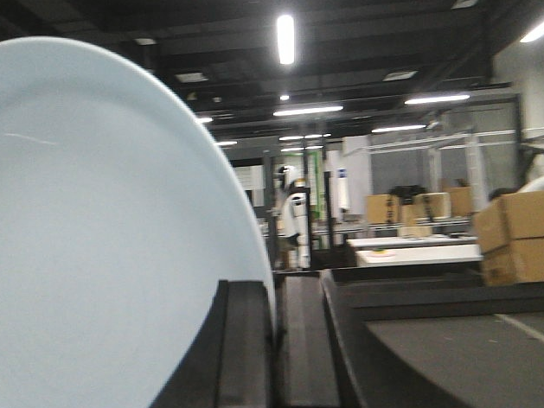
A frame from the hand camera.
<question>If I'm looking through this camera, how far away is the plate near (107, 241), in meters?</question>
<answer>The plate near (107, 241) sits about 0.152 meters away.</answer>
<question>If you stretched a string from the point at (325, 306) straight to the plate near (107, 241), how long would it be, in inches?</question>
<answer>They're about 3.5 inches apart.</answer>
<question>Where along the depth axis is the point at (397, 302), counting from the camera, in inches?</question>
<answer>That's 45.4 inches.</answer>
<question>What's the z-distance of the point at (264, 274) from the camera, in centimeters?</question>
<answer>Around 11.9 centimeters.</answer>
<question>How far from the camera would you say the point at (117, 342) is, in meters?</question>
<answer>About 0.149 meters from the camera.</answer>
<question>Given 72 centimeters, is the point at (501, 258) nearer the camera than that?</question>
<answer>No.</answer>
